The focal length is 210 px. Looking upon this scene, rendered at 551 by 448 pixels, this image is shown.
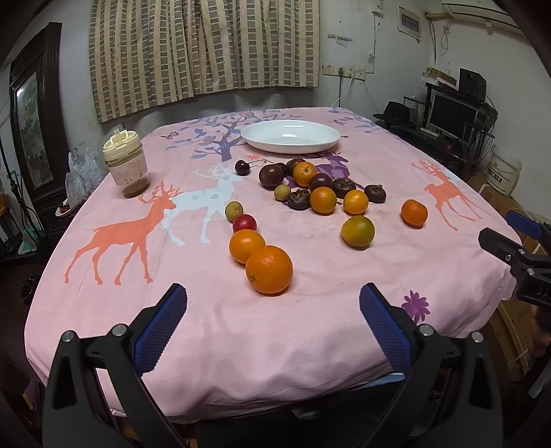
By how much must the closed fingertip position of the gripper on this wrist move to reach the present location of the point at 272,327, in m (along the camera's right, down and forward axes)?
(0.000, 0.047, 0.028)

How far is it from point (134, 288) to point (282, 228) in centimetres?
19.5

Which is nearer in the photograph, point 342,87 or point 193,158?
point 193,158

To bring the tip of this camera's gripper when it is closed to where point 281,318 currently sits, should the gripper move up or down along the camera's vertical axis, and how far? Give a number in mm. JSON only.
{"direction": "down", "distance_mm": 42}

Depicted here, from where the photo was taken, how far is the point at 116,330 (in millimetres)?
60

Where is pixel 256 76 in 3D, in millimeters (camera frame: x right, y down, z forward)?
(-91, -846, 977)

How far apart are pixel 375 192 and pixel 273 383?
0.957ft

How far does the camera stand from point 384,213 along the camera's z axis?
0.286 m

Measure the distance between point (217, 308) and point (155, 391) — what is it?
9.7cm

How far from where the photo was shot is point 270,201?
0.312 meters

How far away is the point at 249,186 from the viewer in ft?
1.146

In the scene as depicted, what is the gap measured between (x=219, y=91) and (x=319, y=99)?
64.8 centimetres

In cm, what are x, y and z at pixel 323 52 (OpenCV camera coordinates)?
(33.0, -112.2, 99.0)

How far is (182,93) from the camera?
0.889 meters

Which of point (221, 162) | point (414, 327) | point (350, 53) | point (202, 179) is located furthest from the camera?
point (350, 53)

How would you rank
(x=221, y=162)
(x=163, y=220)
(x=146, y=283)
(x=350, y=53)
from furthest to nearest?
(x=350, y=53)
(x=221, y=162)
(x=163, y=220)
(x=146, y=283)

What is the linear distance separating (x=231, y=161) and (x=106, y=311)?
0.361 meters

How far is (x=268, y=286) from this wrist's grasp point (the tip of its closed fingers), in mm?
51

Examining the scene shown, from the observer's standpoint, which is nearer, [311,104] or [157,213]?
[157,213]

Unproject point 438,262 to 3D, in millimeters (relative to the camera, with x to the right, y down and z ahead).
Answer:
(195, 42, 191)

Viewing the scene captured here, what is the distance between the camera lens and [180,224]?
27.8 cm

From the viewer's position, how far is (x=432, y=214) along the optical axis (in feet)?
0.917

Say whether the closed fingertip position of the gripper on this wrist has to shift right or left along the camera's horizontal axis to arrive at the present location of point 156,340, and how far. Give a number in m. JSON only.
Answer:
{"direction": "left", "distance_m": 0.048}

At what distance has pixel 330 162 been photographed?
41.3 cm

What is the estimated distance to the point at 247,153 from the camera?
17.92 inches

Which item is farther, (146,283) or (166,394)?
(146,283)

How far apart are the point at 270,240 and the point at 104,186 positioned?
429mm
